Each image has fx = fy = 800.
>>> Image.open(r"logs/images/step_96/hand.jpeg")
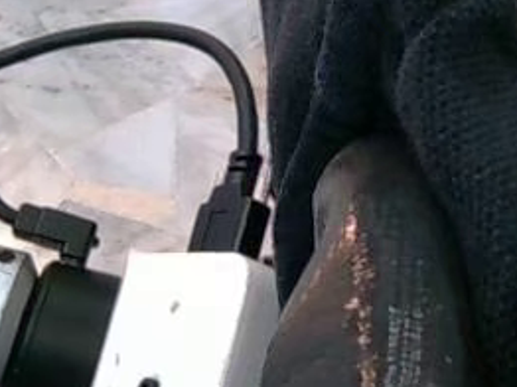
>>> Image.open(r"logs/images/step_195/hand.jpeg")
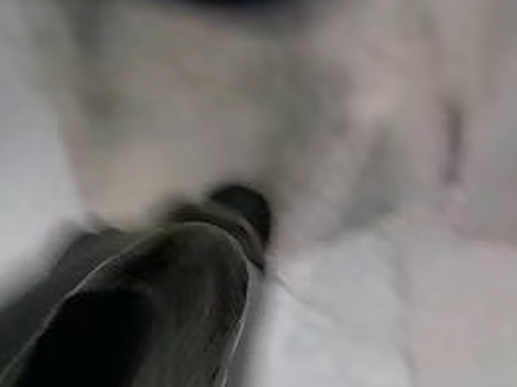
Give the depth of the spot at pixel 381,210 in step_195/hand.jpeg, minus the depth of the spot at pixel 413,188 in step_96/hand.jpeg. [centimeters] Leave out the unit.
53.2

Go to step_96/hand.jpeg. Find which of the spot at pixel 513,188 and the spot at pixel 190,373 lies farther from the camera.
spot at pixel 190,373

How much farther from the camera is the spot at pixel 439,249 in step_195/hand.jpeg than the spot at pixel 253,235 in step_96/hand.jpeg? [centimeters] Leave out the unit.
37.8

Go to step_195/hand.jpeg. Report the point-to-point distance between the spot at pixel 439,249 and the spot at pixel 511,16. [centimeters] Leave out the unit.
18.4

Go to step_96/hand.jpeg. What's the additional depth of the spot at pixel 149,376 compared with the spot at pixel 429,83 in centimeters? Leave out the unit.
13.9

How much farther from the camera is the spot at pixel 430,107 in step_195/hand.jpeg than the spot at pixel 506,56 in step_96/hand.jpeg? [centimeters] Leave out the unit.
51.8

